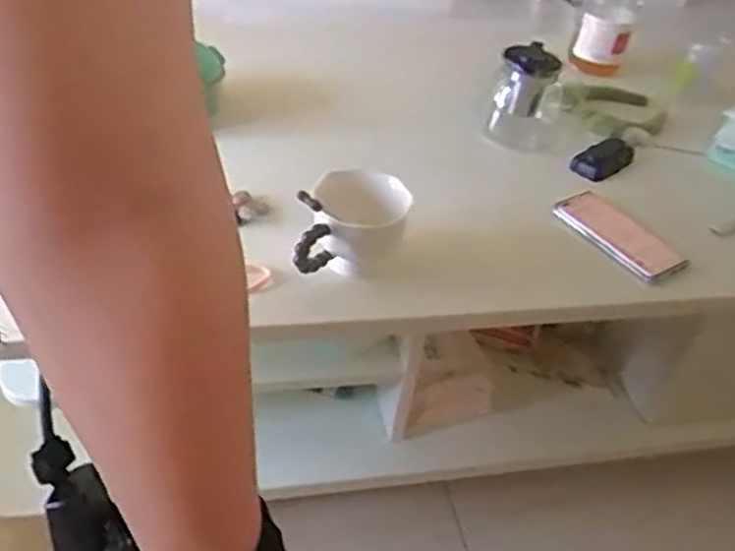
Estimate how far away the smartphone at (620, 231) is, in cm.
93.3
